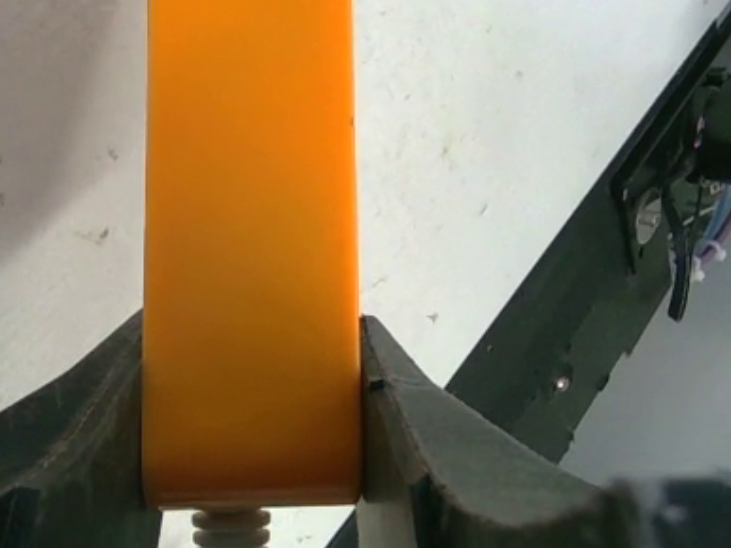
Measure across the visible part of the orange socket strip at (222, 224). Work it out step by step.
True size ≈ 3.0 cm
Endpoints: (146, 224), (356, 224)
Size in pixels = 356 - 146 = 210 px
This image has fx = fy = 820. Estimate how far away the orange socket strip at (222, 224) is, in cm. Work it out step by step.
Distance = focal length · true size / size in pixels = 820 · 3.0 / 210 = 11.7 cm
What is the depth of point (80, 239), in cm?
21.1
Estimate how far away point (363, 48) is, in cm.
27.0
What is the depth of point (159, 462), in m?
0.113
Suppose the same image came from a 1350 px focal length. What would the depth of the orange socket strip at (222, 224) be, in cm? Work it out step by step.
Distance = focal length · true size / size in pixels = 1350 · 3.0 / 210 = 19.3 cm
